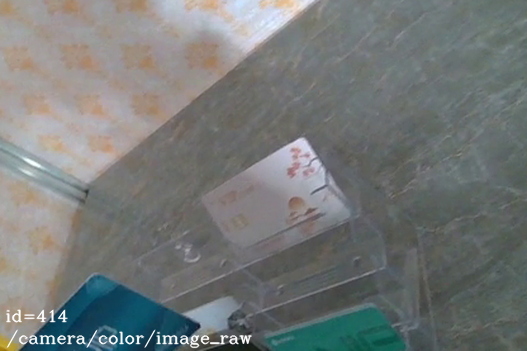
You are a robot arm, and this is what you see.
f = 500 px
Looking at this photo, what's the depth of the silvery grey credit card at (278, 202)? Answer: 0.309m
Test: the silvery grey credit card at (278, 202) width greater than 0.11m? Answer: no
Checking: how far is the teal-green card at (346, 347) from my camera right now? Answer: 0.294m
